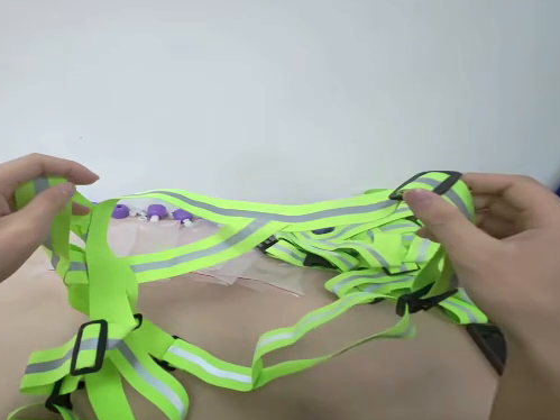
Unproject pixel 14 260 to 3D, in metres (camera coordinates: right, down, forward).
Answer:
(-0.139, 0.038, 0.157)

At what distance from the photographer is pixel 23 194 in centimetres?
19.2

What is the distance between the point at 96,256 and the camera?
270mm

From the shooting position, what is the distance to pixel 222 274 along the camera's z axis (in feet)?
1.802

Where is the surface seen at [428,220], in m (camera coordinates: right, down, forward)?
(0.083, 0.007, 0.250)

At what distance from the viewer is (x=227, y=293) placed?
0.512 meters

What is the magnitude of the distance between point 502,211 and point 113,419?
38.1cm

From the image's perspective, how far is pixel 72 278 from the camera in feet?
0.834

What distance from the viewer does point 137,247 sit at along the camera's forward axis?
0.556 metres

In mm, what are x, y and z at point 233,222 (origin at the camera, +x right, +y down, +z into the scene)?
(-43, 16, 325)

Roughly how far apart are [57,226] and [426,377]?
17.80 inches

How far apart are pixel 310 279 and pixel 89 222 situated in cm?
41.5

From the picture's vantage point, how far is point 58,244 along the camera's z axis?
0.227m

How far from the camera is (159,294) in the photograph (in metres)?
0.487

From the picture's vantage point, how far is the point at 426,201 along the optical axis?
0.251 m
